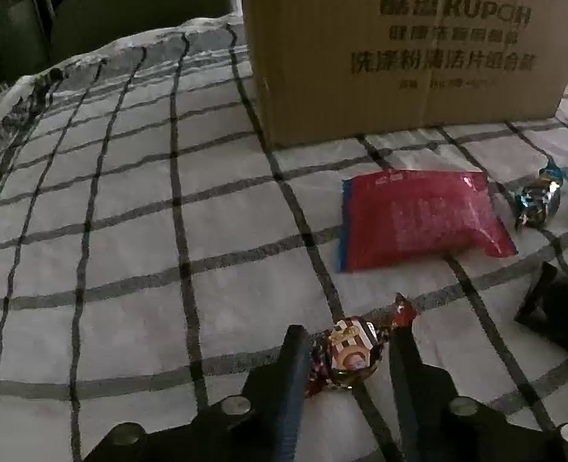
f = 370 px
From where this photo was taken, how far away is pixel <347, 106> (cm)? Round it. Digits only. 21
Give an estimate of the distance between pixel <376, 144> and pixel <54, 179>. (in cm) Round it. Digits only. 24
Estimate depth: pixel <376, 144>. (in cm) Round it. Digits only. 22
